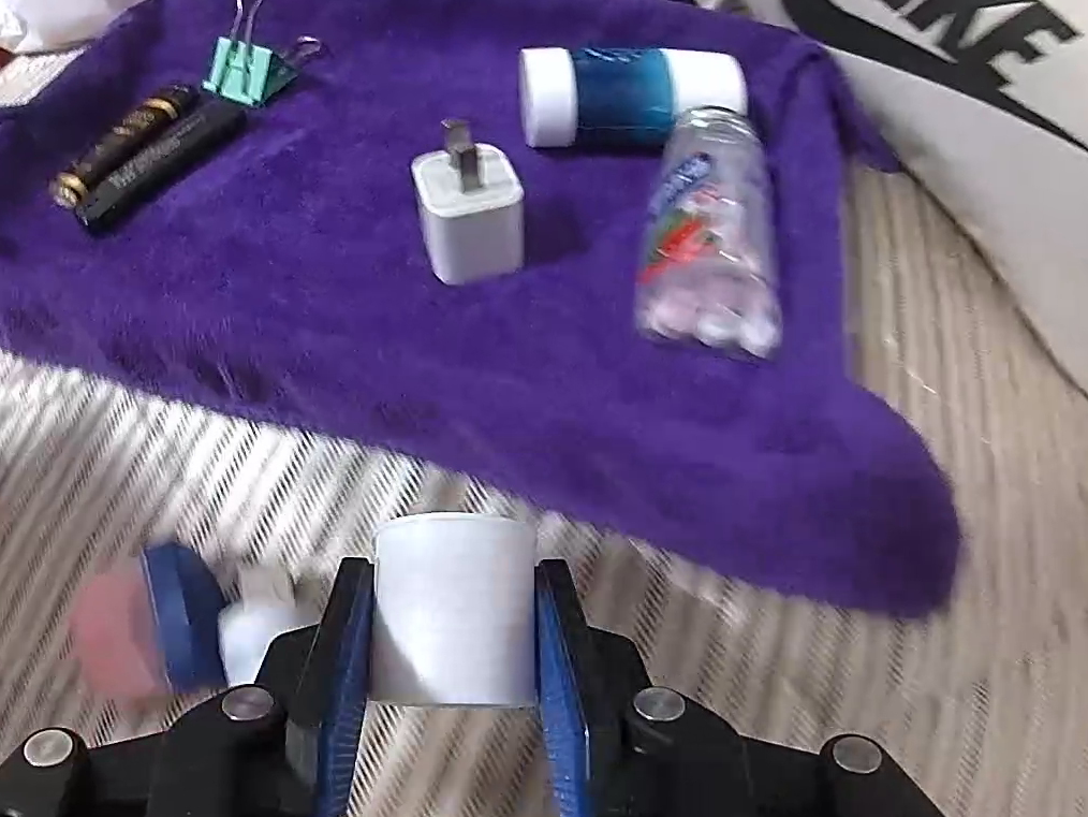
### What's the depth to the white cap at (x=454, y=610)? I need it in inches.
Roughly 4 inches.

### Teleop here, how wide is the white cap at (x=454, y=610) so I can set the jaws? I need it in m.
About 0.03 metres, judging by the image.

